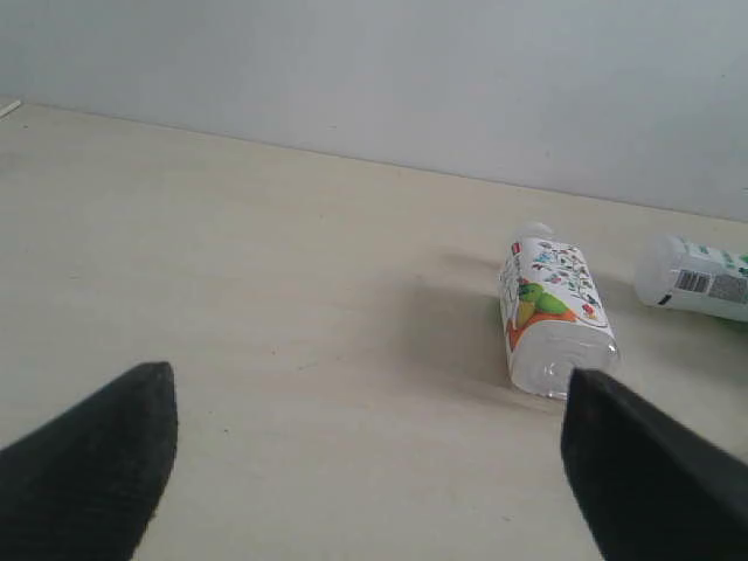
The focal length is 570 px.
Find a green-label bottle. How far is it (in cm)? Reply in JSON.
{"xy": [699, 278], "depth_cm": 47.5}
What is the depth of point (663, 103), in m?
0.642
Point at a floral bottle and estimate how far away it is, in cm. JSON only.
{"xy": [552, 318], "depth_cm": 36.2}
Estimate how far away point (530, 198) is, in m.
0.661
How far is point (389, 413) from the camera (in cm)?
35.7
